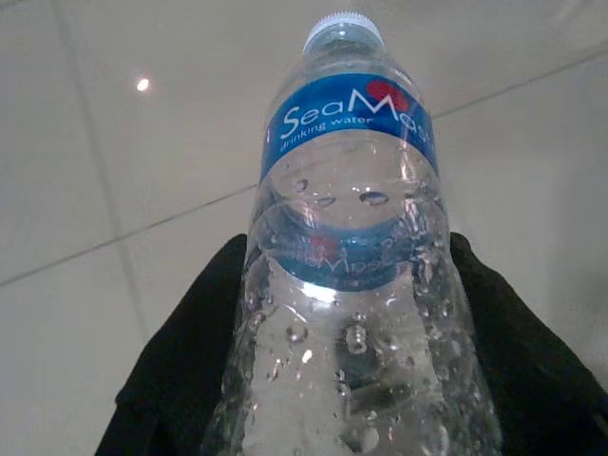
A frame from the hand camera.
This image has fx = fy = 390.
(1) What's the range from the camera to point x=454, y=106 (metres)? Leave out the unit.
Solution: 0.695
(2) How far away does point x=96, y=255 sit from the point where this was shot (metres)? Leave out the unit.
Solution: 0.751
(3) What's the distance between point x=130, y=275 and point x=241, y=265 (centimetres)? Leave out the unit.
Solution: 72.6
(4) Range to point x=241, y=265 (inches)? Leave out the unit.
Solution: 3.5
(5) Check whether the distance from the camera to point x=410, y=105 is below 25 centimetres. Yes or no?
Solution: Yes.
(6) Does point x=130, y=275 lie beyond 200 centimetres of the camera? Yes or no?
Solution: No.
